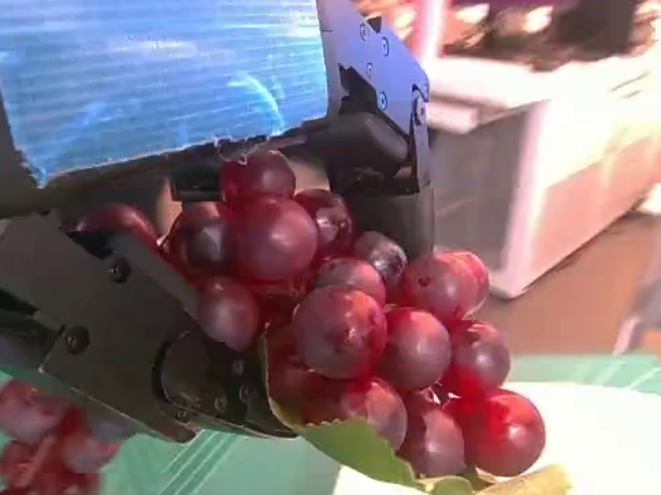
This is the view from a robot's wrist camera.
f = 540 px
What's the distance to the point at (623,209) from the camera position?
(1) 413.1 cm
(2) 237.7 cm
2

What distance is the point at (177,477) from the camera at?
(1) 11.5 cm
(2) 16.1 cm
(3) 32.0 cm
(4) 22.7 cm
3

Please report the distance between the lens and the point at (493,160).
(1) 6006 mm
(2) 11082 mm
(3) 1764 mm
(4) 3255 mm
3

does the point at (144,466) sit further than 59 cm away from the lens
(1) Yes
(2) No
2

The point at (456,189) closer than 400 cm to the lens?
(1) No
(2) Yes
2

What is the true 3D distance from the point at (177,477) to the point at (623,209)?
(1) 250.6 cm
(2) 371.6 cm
1

